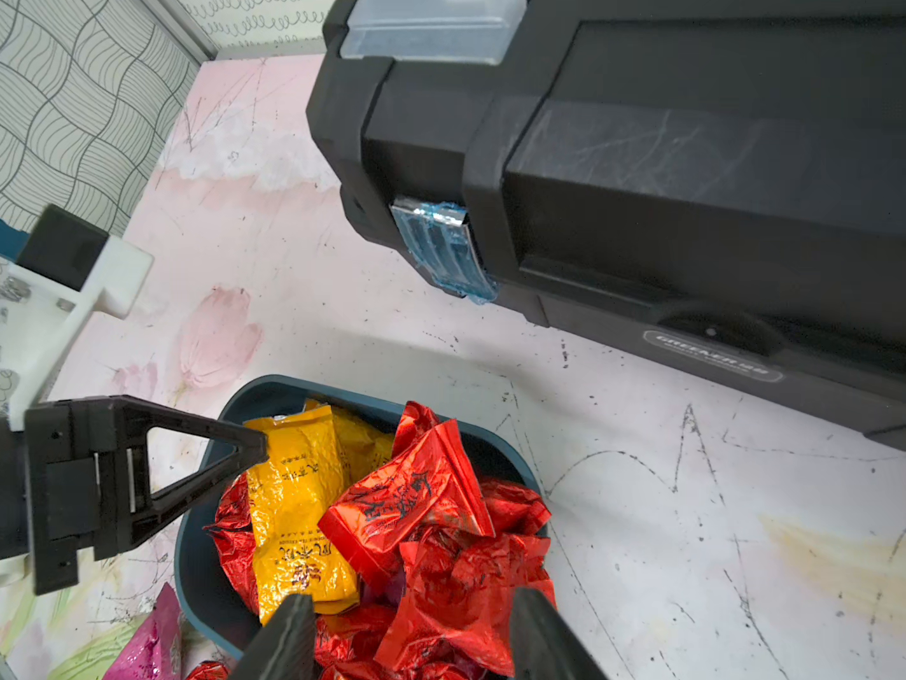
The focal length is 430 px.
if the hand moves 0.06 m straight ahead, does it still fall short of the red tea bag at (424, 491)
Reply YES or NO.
YES

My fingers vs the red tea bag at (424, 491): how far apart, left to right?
0.007 m right

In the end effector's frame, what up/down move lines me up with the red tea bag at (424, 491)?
0.061 m down

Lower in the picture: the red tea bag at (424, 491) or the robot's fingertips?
the robot's fingertips

